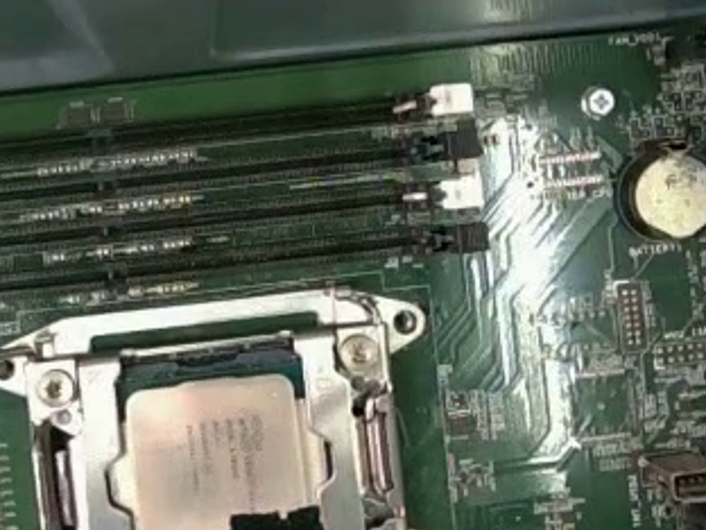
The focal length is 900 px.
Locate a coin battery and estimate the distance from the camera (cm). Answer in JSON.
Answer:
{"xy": [673, 193], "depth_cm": 22.0}

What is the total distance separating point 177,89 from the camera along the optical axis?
20.3 cm

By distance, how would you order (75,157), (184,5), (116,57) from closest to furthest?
(184,5) → (116,57) → (75,157)

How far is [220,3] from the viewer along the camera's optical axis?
142 millimetres

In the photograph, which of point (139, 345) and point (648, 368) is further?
point (648, 368)

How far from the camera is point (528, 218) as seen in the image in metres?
0.221

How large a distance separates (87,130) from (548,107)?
0.109 m

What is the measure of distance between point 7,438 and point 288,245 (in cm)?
7.9

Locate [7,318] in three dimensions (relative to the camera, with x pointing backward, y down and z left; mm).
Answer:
(-200, 13, 80)

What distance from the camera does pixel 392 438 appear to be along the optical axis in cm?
21.3

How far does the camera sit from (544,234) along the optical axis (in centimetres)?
22.2

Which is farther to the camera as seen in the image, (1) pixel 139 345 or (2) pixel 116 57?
(1) pixel 139 345

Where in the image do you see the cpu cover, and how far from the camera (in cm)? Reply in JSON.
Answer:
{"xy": [57, 476], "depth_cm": 20.2}

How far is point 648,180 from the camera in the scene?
219mm

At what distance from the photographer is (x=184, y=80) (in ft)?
0.658

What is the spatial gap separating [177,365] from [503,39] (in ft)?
0.352

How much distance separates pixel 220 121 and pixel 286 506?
8.9 centimetres

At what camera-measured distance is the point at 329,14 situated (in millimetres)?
160

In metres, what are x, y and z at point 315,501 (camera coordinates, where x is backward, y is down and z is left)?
(-0.208, 0.053, 0.009)
